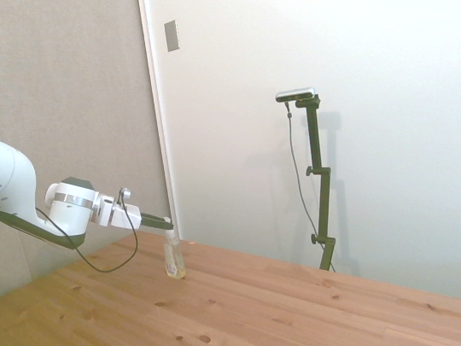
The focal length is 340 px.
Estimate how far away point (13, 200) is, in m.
0.639
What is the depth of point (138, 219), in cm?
88.3
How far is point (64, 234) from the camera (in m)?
0.793
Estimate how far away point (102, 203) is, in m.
0.905
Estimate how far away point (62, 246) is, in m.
0.803
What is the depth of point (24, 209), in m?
0.668
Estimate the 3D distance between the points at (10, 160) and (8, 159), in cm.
0.5
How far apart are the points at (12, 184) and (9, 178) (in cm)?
1.5
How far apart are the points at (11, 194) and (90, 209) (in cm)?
24.1
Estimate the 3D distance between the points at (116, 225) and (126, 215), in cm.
3.8
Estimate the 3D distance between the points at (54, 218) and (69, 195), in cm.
6.6
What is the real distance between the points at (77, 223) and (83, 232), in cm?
3.2
